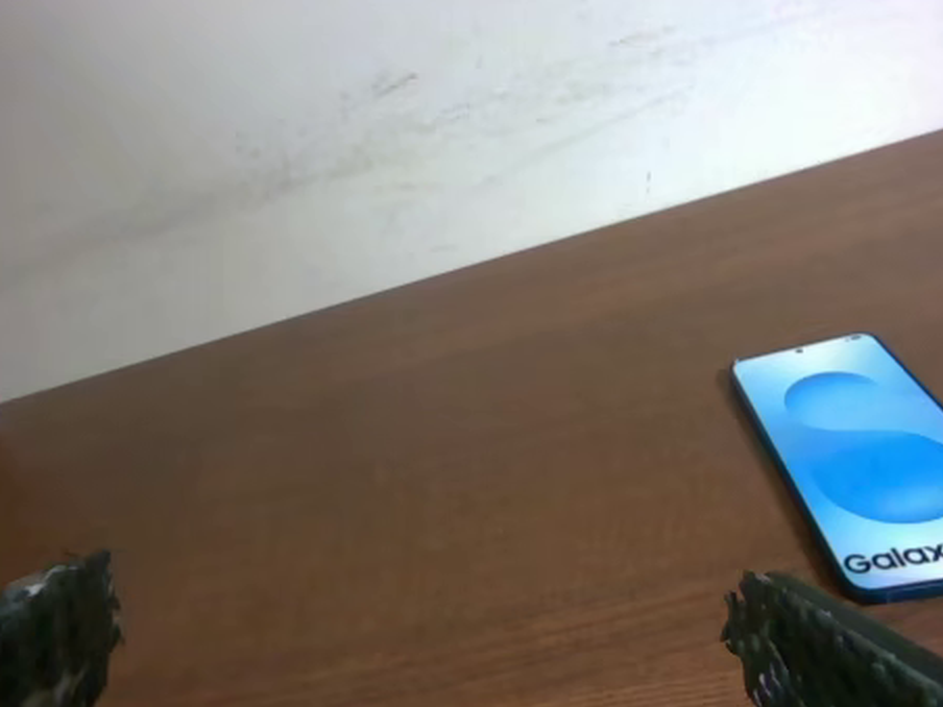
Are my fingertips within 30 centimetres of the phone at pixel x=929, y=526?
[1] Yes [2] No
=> 1
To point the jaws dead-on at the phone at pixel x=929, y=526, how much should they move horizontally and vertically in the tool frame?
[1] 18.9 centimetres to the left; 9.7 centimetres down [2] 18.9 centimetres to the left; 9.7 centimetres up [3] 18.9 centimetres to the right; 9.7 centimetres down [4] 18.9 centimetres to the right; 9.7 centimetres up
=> 3
